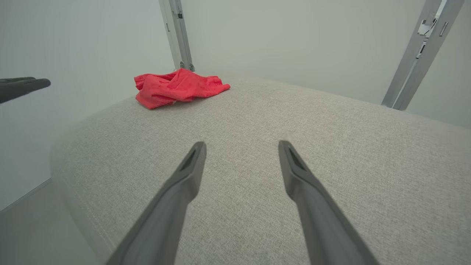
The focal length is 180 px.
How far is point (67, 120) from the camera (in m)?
0.643
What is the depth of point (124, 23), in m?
0.712
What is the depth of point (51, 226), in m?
0.591
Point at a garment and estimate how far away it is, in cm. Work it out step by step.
Pixel: (180, 85)
Endpoints: (137, 93), (218, 77)
Size in pixels = √((218 - 137)² + (93 - 77)²) = 83 px
Actual size ≈ 19.0 cm
Depth = focal length · actual size / size in pixels = 180 · 19.0 / 83 = 41.2 cm
